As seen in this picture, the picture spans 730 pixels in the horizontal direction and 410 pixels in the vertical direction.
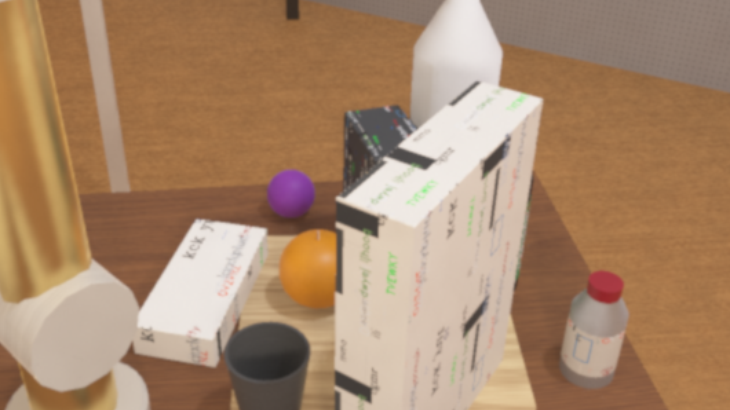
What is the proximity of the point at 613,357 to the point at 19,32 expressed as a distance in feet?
1.88

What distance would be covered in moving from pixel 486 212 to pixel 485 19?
269 millimetres

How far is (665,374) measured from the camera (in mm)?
1985

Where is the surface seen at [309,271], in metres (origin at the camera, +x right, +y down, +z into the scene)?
(-0.055, 0.065, 0.836)

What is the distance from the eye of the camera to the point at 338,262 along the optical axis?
0.58 m

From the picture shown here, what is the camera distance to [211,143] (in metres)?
2.77

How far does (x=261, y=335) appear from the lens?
747 millimetres

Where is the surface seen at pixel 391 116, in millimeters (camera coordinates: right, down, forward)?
(27, -91, 878)

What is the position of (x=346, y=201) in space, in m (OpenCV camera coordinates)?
(-0.012, -0.002, 0.547)

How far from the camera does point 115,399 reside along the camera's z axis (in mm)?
717

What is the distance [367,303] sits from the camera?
584 mm

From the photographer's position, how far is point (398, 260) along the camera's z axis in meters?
0.55

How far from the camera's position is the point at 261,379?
768mm

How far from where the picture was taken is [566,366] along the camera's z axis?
81.0 cm
